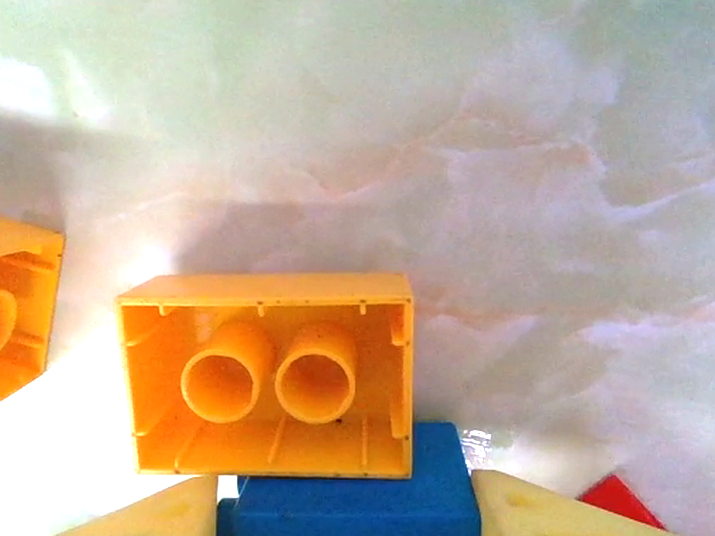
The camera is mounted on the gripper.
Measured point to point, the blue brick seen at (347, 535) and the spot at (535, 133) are eight centimetres apart.
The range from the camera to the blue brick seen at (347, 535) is eight centimetres.
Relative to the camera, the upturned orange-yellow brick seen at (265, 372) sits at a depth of ten centimetres.
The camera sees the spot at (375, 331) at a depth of ten centimetres.
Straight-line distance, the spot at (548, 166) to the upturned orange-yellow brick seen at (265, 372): six centimetres.
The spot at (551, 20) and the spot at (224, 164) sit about six centimetres from each other.
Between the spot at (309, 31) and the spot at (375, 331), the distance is six centimetres.
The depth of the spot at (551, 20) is ten centimetres.
